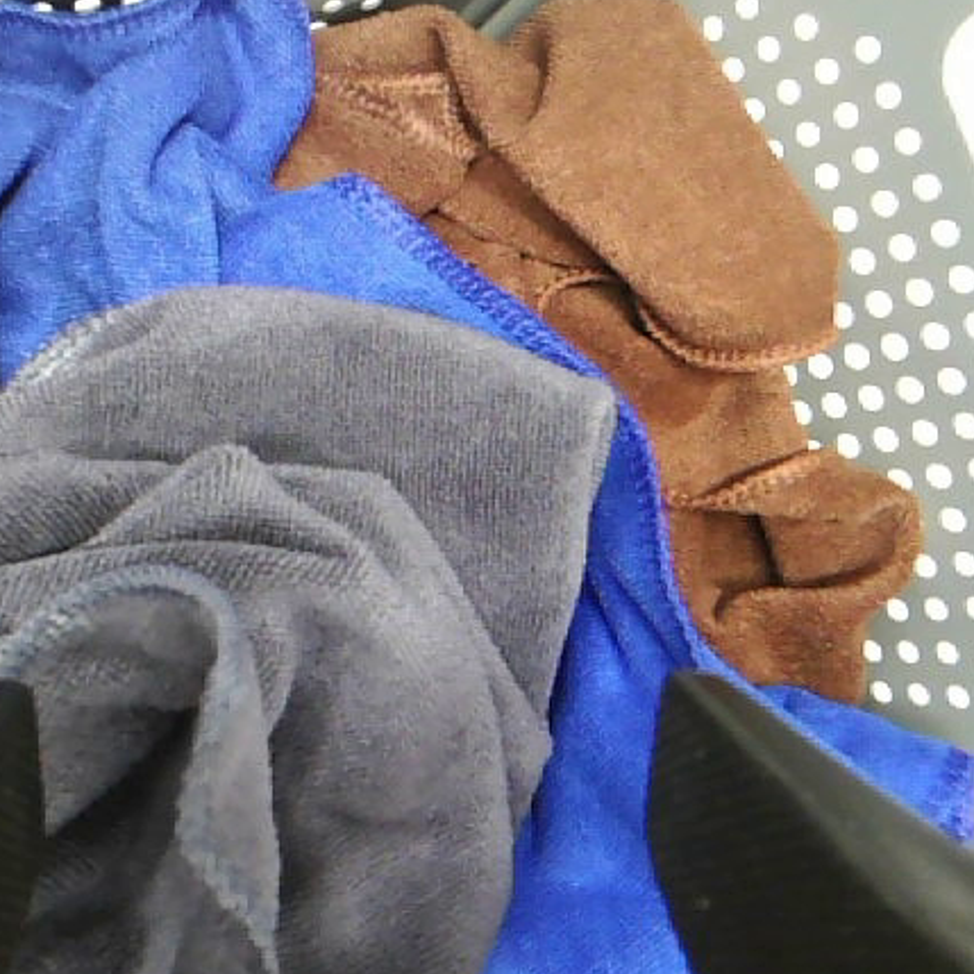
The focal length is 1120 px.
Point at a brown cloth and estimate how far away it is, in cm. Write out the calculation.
Pixel: (586, 160)
Edge pixels: (401, 12), (913, 558)
Apparent size = √((913 − 401)² + (558 − 12)²) = 749 px
True size ≈ 17.1 cm
Distance = focal length × true size / apparent size = 1120 × 17.1 / 749 = 25.6 cm
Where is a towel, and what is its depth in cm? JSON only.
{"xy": [280, 616], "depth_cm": 17.8}
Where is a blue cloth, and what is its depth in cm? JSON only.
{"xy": [98, 150], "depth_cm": 21.5}
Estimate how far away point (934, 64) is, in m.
0.225
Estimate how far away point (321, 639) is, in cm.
18.5
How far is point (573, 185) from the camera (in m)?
0.247
